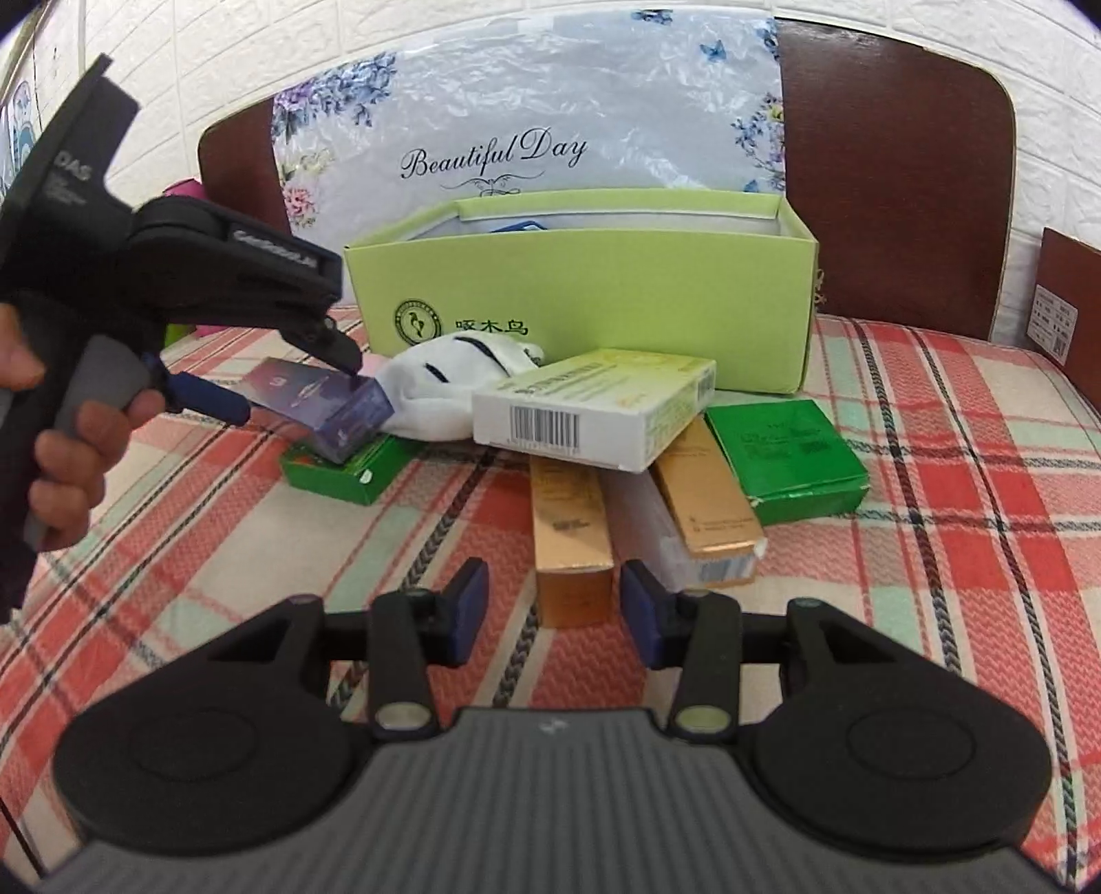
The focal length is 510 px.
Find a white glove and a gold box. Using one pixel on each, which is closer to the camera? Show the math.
White glove: pixel (455, 372), depth ~ 23.6 cm
Gold box: pixel (572, 544), depth ~ 15.9 cm
Depths: 15.9 < 23.6
Closer: gold box
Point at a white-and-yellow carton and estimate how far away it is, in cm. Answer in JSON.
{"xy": [599, 410], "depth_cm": 16.2}
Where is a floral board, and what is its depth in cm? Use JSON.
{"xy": [524, 117], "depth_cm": 35.1}
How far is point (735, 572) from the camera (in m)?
0.17
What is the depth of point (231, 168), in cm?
45.0
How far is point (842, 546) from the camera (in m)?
0.18
